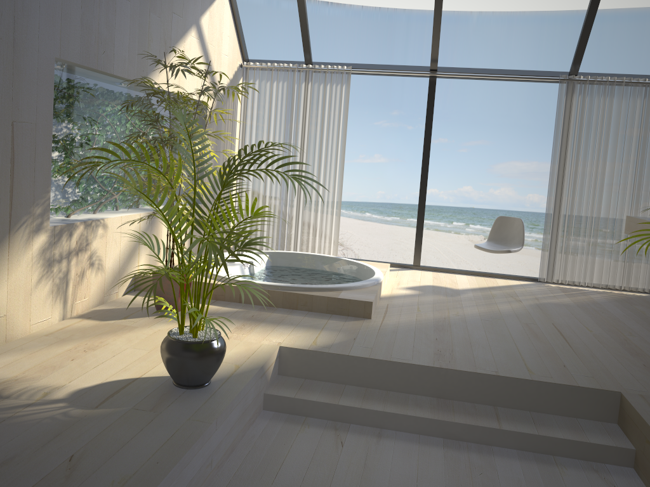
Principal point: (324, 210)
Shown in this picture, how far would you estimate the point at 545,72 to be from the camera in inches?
224

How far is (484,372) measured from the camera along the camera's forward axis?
3.05m

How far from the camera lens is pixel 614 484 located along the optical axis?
2.51 m

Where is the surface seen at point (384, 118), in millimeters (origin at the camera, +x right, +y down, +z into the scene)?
(1693, -2597, 16031)

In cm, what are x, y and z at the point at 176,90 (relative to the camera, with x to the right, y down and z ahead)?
(-124, -100, 468)

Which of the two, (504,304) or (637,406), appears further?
(504,304)

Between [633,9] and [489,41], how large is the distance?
353 centimetres

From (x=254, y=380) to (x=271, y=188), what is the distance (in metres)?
3.55

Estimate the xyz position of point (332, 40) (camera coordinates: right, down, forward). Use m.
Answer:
(0.22, -4.74, 15.74)

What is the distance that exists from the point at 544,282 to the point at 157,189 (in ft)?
15.2

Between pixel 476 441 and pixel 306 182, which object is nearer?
pixel 306 182

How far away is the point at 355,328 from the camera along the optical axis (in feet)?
12.2

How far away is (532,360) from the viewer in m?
3.31

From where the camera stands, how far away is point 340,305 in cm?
399

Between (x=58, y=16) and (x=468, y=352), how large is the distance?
121 inches

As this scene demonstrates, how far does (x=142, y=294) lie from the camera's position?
4174 millimetres

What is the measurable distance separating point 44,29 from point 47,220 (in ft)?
3.49

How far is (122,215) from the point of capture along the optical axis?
404 centimetres

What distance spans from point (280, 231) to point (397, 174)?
34.0 feet

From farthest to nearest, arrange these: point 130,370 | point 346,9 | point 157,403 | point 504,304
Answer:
point 346,9 → point 504,304 → point 130,370 → point 157,403

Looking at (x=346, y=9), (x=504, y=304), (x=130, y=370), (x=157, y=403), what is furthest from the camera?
(x=346, y=9)

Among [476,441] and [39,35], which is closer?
[476,441]

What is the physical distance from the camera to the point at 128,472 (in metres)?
1.87
